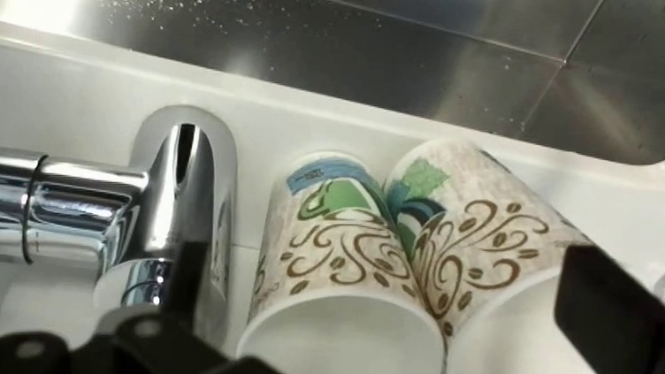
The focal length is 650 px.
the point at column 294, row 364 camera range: 32.5 cm
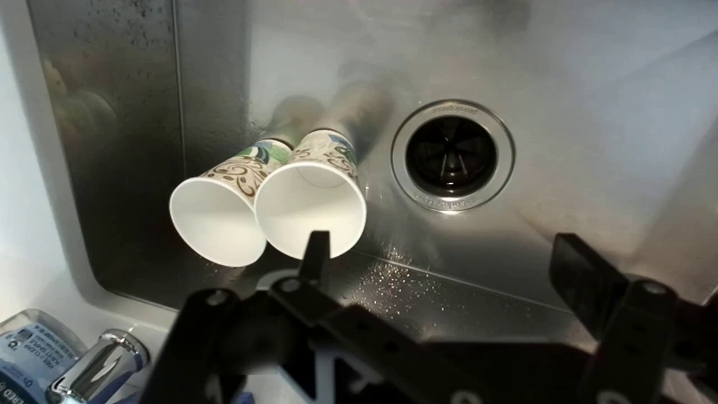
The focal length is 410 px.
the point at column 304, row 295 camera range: 11.1 cm
